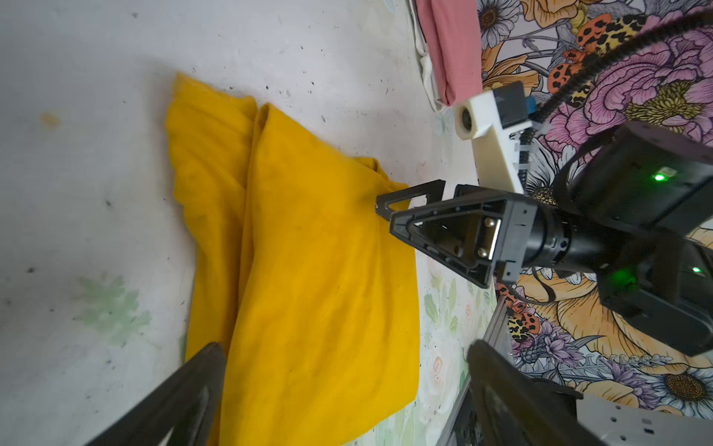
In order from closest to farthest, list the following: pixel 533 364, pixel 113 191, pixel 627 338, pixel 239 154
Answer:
1. pixel 113 191
2. pixel 239 154
3. pixel 627 338
4. pixel 533 364

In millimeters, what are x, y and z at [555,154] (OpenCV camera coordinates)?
(469, -126, 563)

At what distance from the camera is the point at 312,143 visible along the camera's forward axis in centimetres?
19.3

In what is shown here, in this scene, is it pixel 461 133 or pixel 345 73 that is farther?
pixel 345 73

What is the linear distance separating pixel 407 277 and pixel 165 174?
8.85 inches

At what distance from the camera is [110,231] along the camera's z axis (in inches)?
4.77

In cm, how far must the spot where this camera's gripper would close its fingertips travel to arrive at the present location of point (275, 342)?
6.8

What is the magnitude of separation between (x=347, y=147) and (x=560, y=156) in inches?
22.23

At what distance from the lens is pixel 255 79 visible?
0.19 m

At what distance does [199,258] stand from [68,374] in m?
0.07

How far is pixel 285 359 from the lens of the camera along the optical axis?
0.15 meters

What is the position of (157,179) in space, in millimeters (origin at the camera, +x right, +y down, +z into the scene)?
(-104, -18, 137)

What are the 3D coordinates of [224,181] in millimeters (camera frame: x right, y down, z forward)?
(-73, -18, 149)

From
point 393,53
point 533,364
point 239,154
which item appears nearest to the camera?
point 239,154

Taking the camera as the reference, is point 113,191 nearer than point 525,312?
Yes

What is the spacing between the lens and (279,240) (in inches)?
6.19

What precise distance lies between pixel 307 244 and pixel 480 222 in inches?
4.92

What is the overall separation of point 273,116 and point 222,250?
0.09 meters

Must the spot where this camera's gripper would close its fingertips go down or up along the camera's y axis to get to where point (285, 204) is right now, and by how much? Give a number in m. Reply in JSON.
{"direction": "up", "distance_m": 0.057}

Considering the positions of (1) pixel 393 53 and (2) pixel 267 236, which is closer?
(2) pixel 267 236

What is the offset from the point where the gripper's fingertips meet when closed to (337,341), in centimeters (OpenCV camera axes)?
(-0.6, 3.4, 8.7)

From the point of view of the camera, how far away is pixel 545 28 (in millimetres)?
535

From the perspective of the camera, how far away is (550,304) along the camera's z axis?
0.62 meters

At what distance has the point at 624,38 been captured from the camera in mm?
467

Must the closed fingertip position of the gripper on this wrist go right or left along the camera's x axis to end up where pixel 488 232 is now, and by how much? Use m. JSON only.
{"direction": "right", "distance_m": 0.101}

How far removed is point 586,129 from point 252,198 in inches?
27.12

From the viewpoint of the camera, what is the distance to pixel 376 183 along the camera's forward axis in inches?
10.32
